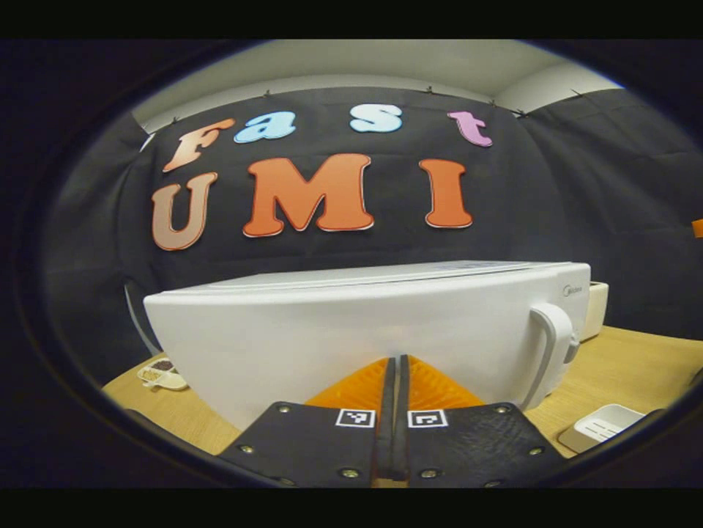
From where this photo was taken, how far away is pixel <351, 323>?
Approximately 0.133m
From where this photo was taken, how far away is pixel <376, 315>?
Approximately 0.132m
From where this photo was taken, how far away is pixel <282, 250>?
Approximately 0.642m
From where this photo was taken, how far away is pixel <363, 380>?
Approximately 0.111m
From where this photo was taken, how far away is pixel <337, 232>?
Approximately 0.645m
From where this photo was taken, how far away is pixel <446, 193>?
Approximately 0.650m
